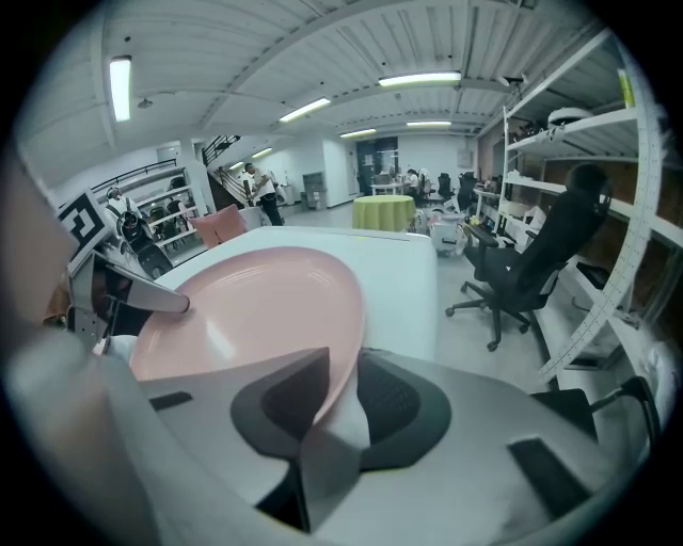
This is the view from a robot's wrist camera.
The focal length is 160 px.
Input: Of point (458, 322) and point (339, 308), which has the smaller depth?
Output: Point (339, 308) is closest.
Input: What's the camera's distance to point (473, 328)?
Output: That's 0.951 meters.
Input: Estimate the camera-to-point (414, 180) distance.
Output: The camera is 4.386 meters from point (414, 180).
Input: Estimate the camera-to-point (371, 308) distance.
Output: It's 0.174 meters away.
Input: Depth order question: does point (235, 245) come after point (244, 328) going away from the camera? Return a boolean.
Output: True
